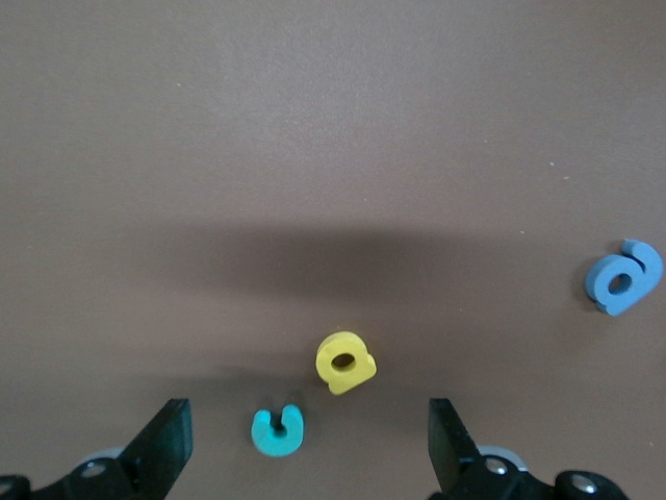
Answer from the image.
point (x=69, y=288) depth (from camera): 18.3 cm
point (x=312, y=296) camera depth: 18.7 cm
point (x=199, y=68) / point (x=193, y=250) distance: 7.7 cm
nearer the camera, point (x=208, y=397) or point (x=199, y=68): point (x=199, y=68)
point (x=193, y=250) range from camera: 18.1 cm
